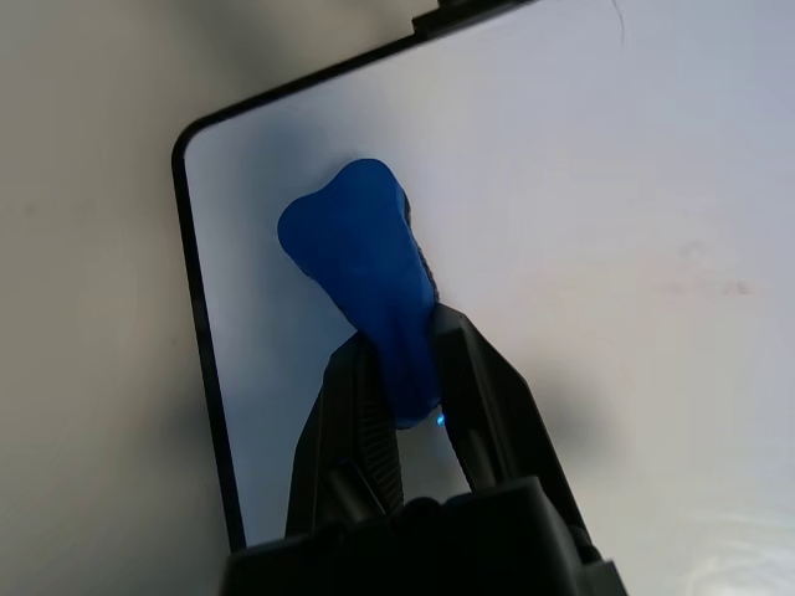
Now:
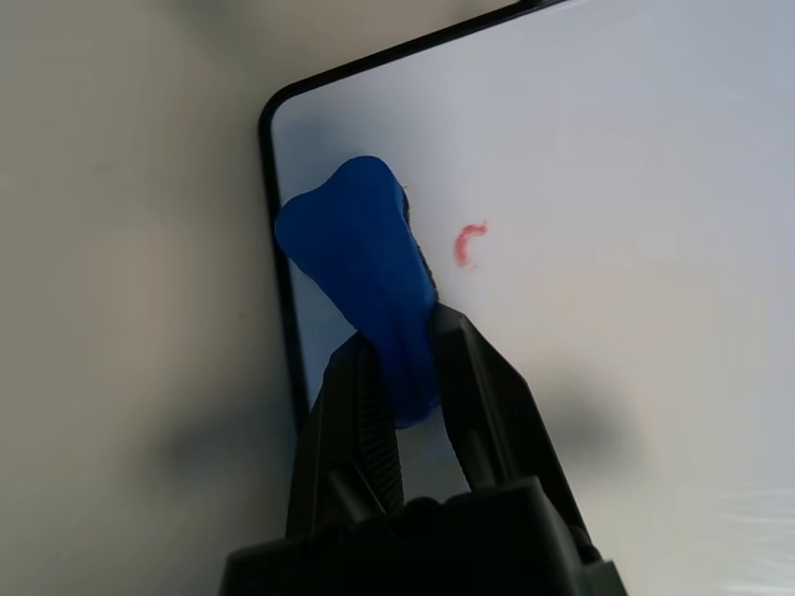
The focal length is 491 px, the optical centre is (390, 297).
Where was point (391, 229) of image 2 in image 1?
moved
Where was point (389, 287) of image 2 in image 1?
moved
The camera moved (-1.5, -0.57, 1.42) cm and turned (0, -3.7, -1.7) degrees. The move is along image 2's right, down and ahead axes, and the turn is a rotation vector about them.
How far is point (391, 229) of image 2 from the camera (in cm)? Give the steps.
In image 1: it moved, so can't triangulate
Depth: about 13.2 cm
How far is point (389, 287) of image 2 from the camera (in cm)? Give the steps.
In image 1: it moved, so can't triangulate
Depth: about 12.8 cm
